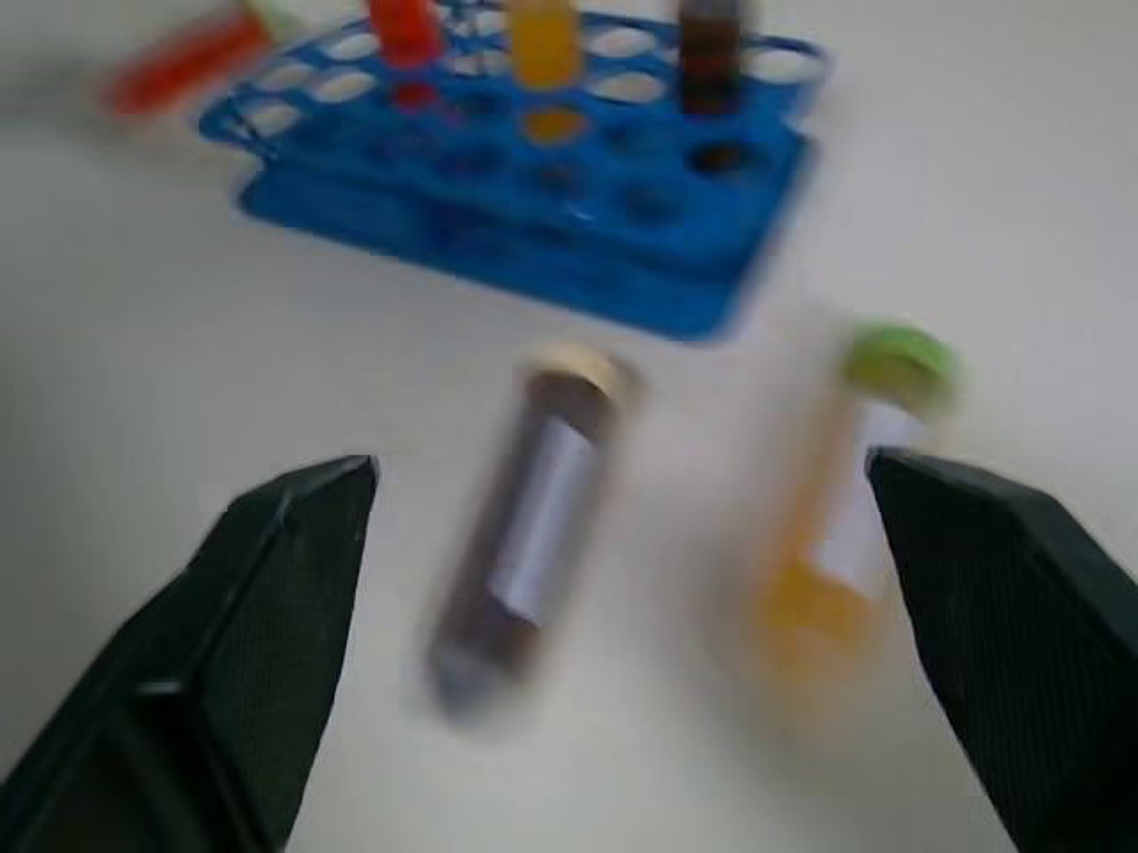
- the cream-capped brown tube depth value: 20 centimetres.
- max dimension of the cream-capped brown tube: 12 centimetres.
- width (the cream-capped brown tube): 3 centimetres.
